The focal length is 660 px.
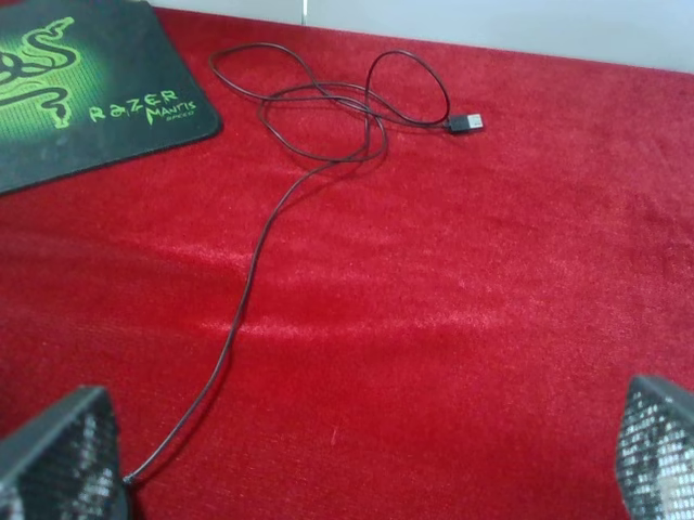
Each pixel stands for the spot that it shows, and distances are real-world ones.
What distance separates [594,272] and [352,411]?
0.684 feet

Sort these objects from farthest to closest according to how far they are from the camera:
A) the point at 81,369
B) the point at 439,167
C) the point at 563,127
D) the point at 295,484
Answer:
the point at 563,127 → the point at 439,167 → the point at 81,369 → the point at 295,484

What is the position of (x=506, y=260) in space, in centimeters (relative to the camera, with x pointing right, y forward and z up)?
(11.4, 47.7, 0.0)

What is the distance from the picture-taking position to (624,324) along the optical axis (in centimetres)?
44.9

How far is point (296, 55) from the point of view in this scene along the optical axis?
2.018 feet

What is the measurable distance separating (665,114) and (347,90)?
0.943 ft

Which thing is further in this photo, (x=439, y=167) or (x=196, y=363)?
(x=439, y=167)

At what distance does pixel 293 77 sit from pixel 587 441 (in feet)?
1.278

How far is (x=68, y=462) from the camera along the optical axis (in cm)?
10.4

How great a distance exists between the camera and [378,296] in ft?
1.474

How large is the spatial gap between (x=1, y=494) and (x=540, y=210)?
47.1 cm

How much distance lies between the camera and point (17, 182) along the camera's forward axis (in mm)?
487

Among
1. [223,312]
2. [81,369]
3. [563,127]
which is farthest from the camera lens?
[563,127]

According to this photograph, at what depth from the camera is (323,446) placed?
381 mm

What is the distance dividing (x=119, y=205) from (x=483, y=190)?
276mm

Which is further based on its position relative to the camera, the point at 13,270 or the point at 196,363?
the point at 13,270

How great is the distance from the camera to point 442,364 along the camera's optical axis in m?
0.419

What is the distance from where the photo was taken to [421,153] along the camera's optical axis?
545mm

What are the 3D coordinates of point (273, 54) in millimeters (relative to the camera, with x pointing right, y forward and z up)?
(-70, 616, 191)

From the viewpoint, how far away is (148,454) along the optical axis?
14.60 inches

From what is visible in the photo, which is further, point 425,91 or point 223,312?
point 425,91

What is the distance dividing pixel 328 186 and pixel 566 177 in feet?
0.639

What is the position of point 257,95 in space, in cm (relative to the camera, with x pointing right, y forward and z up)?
(-8.0, 57.5, 14.3)
